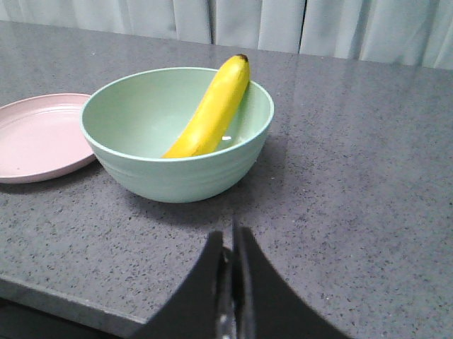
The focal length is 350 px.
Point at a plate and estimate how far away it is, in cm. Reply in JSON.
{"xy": [35, 138], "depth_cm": 47.8}
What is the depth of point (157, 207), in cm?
37.6
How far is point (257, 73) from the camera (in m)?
0.664
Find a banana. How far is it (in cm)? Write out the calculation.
Pixel: (210, 109)
Endpoints: (199, 103), (230, 123)
Apparent size = sqrt((230 - 199)^2 + (123 - 103)^2) = 37 px
Physical size ≈ 4.2 cm
Depth = focal length * physical size / apparent size = 350 * 4.2 / 37 = 39.7 cm
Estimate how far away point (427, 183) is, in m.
0.407
